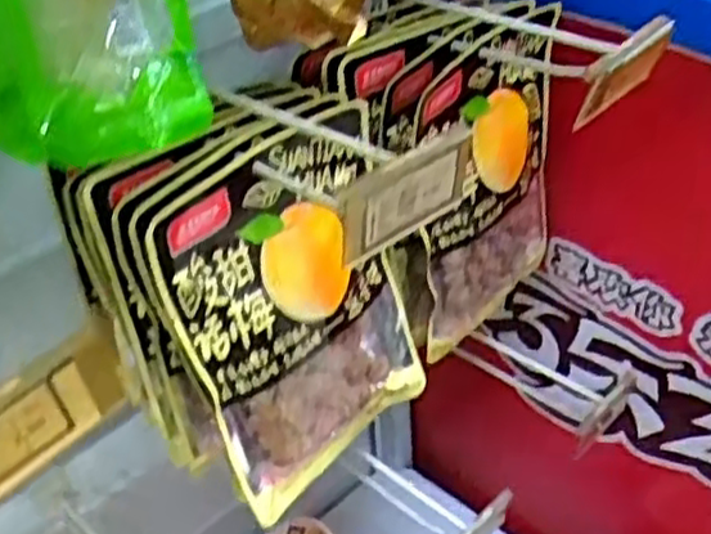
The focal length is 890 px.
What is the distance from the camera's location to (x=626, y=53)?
1.751ft

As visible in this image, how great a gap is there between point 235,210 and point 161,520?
629 millimetres

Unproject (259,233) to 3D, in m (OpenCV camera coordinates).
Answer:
(-0.057, -0.020, 0.531)

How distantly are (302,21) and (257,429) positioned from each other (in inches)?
10.04

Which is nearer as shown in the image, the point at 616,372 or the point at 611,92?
the point at 611,92

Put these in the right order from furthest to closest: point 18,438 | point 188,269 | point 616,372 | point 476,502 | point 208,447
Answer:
point 476,502, point 616,372, point 208,447, point 188,269, point 18,438

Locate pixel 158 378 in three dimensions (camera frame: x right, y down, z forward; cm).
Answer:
(-13.1, 7.5, 59.5)

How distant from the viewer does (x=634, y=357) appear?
859 mm

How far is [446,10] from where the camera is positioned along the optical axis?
647mm

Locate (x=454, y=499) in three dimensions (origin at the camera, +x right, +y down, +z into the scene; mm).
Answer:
(140, 328, 1242)

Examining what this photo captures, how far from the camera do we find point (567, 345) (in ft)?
3.009

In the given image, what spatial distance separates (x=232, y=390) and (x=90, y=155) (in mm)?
180

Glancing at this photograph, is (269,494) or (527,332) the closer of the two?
(269,494)

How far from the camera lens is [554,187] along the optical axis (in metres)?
0.820

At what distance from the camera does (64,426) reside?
1.022ft

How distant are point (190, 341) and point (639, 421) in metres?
0.561

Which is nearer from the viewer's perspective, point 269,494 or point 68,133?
point 68,133

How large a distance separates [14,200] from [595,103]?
408mm

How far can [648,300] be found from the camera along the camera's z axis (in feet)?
2.668

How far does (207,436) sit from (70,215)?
18.1 centimetres

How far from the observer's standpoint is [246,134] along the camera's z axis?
538 mm

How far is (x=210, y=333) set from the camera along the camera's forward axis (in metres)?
0.520

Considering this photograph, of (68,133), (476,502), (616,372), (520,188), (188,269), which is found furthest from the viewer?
(476,502)
